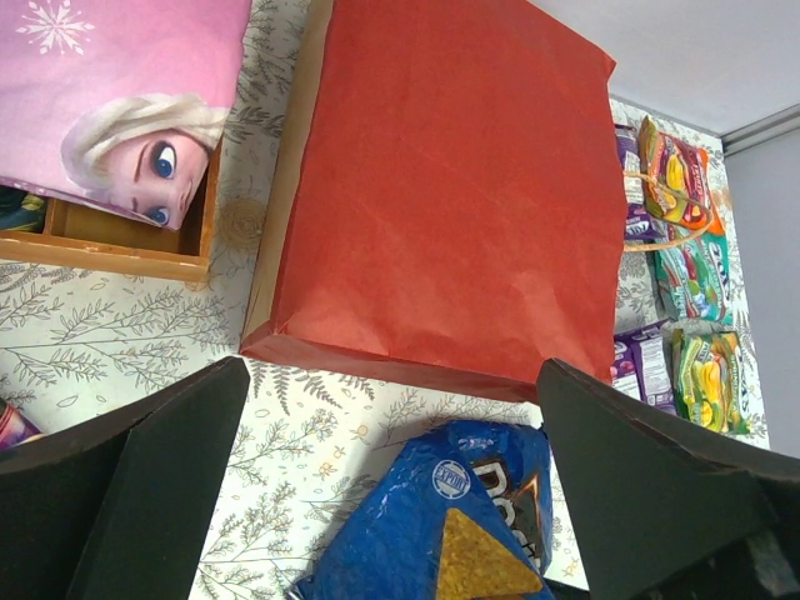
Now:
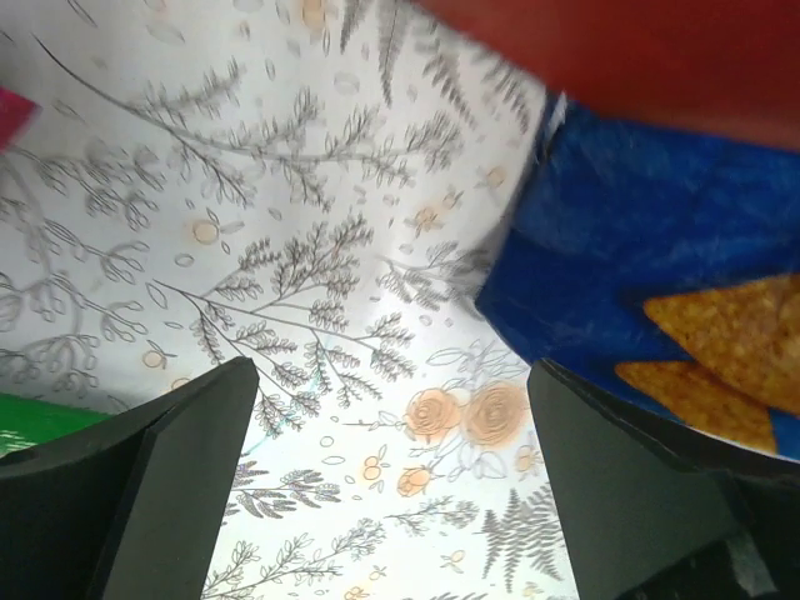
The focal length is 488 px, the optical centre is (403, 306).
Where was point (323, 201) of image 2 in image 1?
[262, 481]
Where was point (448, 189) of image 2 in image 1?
[334, 448]
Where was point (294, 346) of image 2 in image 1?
[261, 574]
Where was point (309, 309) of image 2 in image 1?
[266, 547]
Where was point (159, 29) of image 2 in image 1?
hidden
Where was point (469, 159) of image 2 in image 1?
[343, 426]
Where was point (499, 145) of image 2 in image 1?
[359, 412]
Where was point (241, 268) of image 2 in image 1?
[221, 535]
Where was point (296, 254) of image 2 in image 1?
[252, 516]
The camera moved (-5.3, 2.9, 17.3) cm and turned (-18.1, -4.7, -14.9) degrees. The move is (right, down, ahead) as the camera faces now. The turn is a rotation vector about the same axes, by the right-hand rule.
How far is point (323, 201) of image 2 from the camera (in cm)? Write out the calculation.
Same point in image 1: (262, 481)
Lens distortion: small
Without the rotation = (262, 481) rotated by (18.1, 4.7, 14.9) degrees = (292, 286)
Parallax in y = 286 - 201 = 85 px
Pixels from centre = 286 - 306 = -20 px
Depth = (focal length * move down - pixels from centre * move ahead) / parallax = (488 * 2.9 - (-20) * 17.3) / 85 = (1415.2 - (-346)) / 85 = 1761.2 / 85 = 20.7 cm
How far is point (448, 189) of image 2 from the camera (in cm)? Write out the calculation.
Same point in image 1: (334, 448)
Lens distortion: small
Without the rotation = (334, 448) rotated by (18.1, 4.7, 14.9) degrees = (363, 275)
Parallax in y = 275 - 189 = 86 px
Pixels from centre = 275 - 306 = -31 px
Depth = (focal length * move down - pixels from centre * move ahead) / parallax = (488 * 2.9 - (-31) * 17.3) / 86 = (1415.2 - (-536.3)) / 86 = 1951.5 / 86 = 22.7 cm
